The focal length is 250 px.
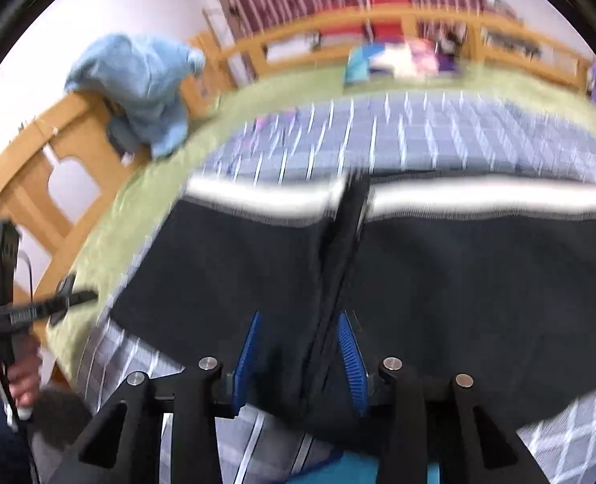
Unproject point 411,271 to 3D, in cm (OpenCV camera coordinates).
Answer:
(9.0, 2.2, 18.0)

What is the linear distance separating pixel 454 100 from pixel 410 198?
0.38 meters

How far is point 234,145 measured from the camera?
18.87 inches

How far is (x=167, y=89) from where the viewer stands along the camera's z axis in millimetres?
531

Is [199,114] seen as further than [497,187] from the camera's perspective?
Yes

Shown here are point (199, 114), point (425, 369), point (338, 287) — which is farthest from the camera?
point (199, 114)

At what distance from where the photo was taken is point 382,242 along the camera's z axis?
20.7 cm

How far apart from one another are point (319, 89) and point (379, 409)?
2.565ft

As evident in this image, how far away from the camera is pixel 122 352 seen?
0.21m

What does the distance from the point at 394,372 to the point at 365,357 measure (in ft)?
0.05

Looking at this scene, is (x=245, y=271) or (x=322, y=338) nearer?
(x=322, y=338)

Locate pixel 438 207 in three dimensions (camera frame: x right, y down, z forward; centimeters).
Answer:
(13.9, -3.5, 21.5)

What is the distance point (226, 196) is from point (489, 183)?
0.34 metres

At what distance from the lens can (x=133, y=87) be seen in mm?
442

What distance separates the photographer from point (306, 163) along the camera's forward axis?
0.34 m

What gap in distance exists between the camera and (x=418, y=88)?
497 mm

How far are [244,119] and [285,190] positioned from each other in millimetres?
459

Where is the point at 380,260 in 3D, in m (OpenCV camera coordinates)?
(0.068, 0.015, 0.196)

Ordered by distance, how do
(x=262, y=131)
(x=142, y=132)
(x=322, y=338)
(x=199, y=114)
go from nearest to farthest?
(x=322, y=338) < (x=262, y=131) < (x=142, y=132) < (x=199, y=114)

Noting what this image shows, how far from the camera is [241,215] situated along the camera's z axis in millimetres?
285

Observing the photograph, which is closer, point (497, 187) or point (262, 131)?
point (497, 187)

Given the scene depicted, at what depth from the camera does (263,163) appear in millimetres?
376

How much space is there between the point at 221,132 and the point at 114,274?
47.5 centimetres
